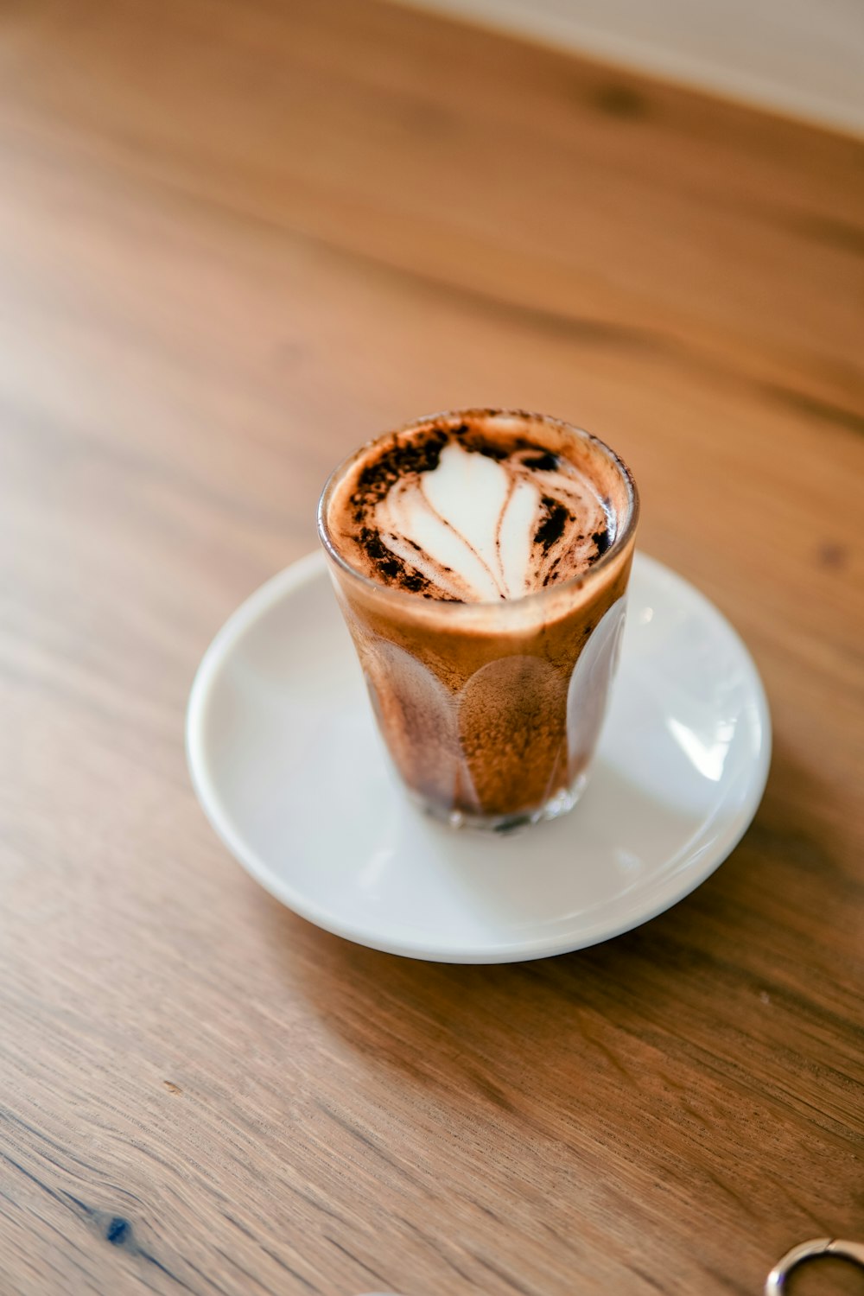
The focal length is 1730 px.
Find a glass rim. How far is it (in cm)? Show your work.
Position in the image: (483, 603)
Edge pixels: (318, 525), (638, 502)
Size in pixels = √((638 - 318)² + (525 - 502)²) = 321 px
Physical size ≈ 7.3 cm
Distance = focal length · physical size / size in pixels = 1730 · 7.3 / 321 = 39.3 cm
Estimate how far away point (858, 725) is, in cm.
45.3
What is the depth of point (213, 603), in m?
0.50
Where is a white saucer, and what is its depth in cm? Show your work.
Position in the image: (446, 876)
Edge pixels: (192, 778), (762, 788)
Size in pixels = √((762 - 192)² + (788 - 778)²) = 570 px
Physical size ≈ 14.3 cm
Distance = focal length · physical size / size in pixels = 1730 · 14.3 / 570 = 43.4 cm
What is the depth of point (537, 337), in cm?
57.8
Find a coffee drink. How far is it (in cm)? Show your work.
Position in the image: (486, 604)
Edge pixels: (470, 409), (501, 826)
Size in pixels = √((501 - 470)² + (826 - 409)²) = 418 px
Physical size ≈ 10.0 cm
Distance = focal length · physical size / size in pixels = 1730 · 10.0 / 418 = 41.4 cm
